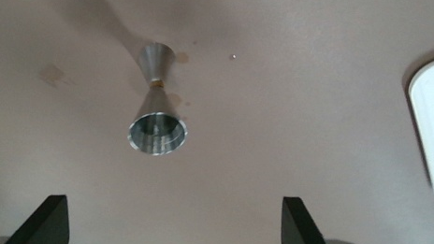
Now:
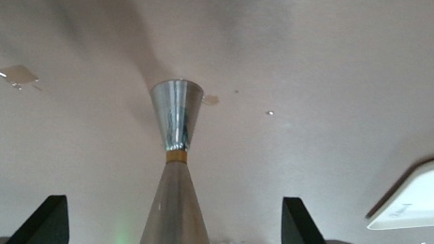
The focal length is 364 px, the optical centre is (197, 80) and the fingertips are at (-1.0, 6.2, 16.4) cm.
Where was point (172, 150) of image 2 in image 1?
[151, 84]
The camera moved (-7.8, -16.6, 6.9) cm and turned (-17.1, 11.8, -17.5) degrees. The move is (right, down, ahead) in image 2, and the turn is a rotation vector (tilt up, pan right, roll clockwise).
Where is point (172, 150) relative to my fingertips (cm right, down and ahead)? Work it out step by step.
In image 1: (151, 84)
Lens distortion: small
Corrected for the turn = (151, 84) rotated by (17.1, -11.8, 17.5) degrees = (87, -57)
Shift in y = -57 - 150 = -207 px
Pixels from centre = -57 - 80 = -137 px
Depth = (focal length · move down - pixels from centre · move ahead) / shift = (364 · (-16.6) - (-137) · 6.9) / (-207) = (-6042.4 - (-945.3)) / (-207) = -5097.1 / (-207) = 24.6 cm
Right of the camera = (x - centre x) · depth / focal length = (172 - 197) · 24.6 / 364 = -1.7 cm
Down from the camera = (y - centre y) · depth / focal length = (150 - 80) · 24.6 / 364 = 4.7 cm
From the fingertips = (right, down, depth) - fingertips = (-1.7, 4.7, 24.6) - (-1.0, 6.2, 16.4) = (-0.7, -1.5, 8.2) cm
Would the fingertips close on that exact spot? no
